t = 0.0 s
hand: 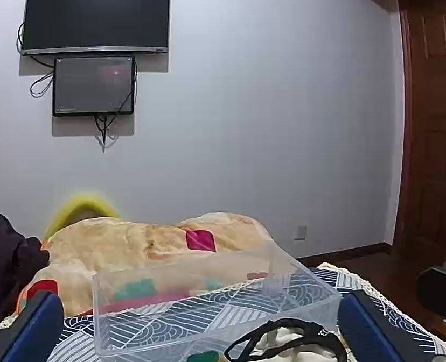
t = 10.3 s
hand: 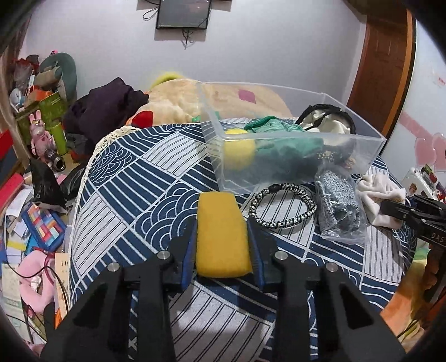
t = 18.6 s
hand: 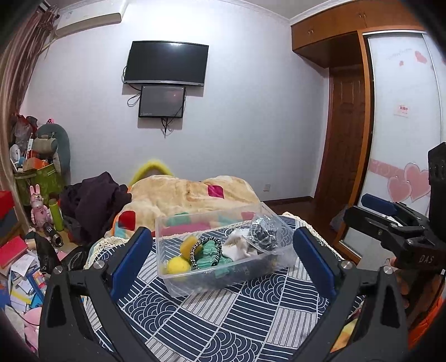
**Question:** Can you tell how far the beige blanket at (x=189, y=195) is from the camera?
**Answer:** about 82 cm

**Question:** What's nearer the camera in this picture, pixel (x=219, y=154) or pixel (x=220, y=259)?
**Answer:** pixel (x=220, y=259)

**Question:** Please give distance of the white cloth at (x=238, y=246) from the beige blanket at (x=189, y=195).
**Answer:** about 57 cm

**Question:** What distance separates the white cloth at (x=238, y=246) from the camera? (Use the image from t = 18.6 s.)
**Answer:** about 28 cm

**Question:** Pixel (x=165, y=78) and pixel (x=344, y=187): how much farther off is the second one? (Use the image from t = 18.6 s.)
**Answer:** about 57 cm

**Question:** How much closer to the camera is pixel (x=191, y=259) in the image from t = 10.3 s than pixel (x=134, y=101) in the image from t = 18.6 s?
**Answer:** 119 cm

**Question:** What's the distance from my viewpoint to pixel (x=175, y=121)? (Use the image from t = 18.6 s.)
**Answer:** about 147 cm

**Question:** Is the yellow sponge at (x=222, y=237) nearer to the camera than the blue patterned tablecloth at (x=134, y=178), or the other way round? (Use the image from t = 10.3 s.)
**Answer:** the yellow sponge

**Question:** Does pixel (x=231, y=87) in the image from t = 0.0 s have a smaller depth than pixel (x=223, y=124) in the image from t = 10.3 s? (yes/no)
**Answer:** no

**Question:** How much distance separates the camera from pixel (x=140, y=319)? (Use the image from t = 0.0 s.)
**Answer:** about 41 cm

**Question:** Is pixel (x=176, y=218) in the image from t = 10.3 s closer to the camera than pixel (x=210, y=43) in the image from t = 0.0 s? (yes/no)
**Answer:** yes

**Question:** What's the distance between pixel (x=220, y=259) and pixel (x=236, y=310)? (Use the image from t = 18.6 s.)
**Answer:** about 10 cm

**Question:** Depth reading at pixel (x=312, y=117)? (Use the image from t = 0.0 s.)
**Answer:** about 200 cm

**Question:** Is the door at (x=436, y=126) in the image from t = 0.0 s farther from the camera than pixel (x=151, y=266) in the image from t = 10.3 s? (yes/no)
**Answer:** yes

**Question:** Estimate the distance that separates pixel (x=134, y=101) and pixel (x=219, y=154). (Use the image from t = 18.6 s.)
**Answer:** about 98 cm

